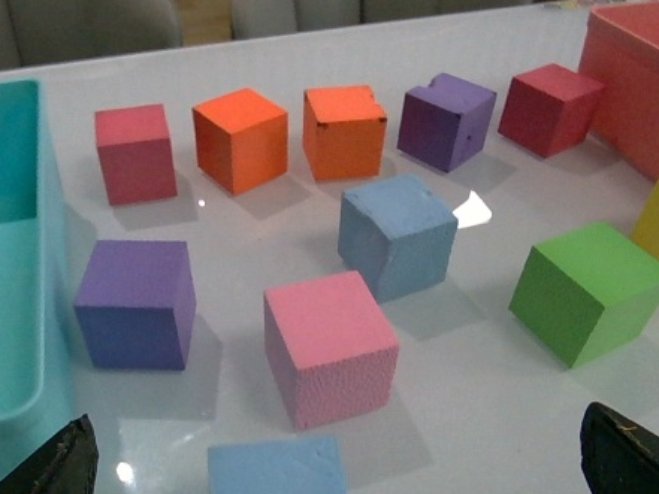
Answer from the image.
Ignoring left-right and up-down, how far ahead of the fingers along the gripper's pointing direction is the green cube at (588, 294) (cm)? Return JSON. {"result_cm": 21.8}
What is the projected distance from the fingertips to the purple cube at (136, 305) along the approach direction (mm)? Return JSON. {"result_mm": 210}
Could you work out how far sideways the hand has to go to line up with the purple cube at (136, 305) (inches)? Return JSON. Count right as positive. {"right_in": -3.2}
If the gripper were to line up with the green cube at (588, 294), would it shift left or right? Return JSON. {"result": "right"}
